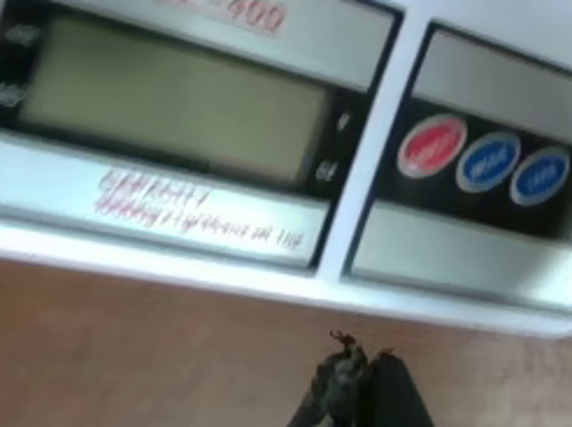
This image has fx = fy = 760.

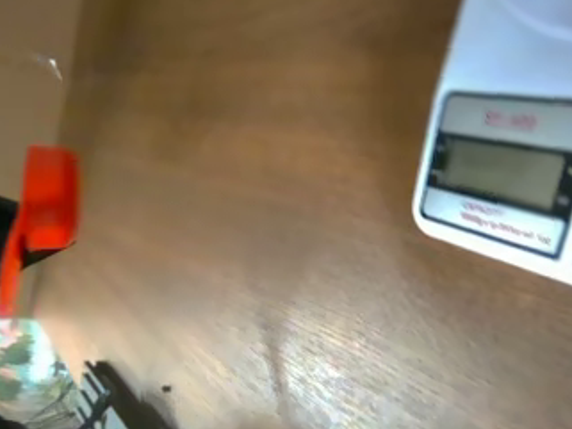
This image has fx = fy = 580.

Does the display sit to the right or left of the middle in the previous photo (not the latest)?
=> left
